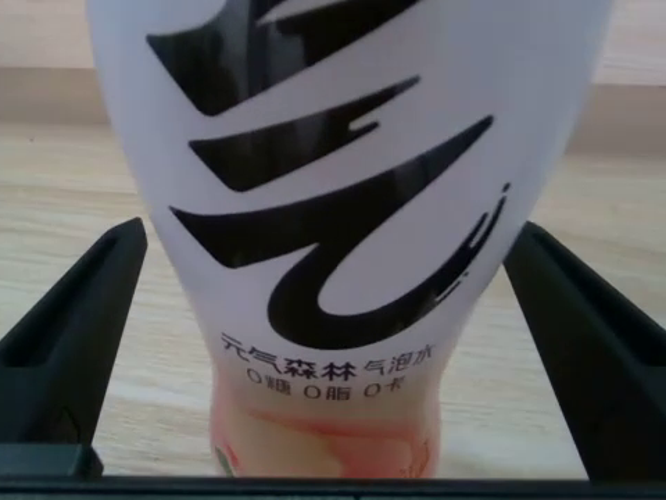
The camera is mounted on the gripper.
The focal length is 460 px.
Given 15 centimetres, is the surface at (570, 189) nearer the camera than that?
Nope

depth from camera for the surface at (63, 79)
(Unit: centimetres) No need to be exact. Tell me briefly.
About 45 centimetres.

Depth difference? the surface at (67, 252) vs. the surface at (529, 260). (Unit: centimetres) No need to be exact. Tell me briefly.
Close to 14 centimetres.

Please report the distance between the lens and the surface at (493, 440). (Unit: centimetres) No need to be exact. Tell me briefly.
Roughly 19 centimetres from the viewpoint.

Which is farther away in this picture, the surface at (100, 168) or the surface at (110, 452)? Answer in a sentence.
That's the surface at (100, 168).

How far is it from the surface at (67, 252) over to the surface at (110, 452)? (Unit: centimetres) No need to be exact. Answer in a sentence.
I get 14 centimetres.

